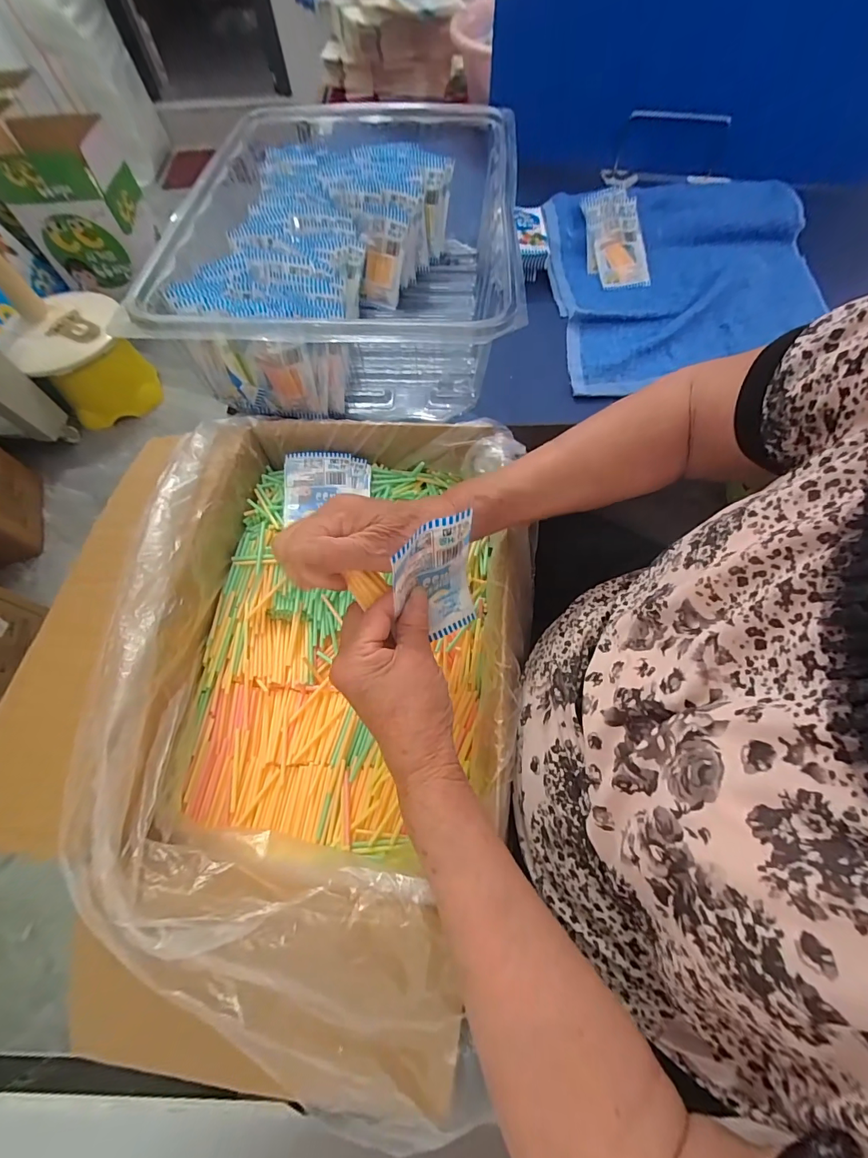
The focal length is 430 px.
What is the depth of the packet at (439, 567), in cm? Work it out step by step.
Edges: (431, 520), (435, 641)
True span ≈ 8.2 cm
Span in the image = √((435 - 431)² + (641 - 520)²) = 121 px
Distance from the camera = focal length · true span / span in the image = 430 · 8.2 / 121 = 29.1 cm
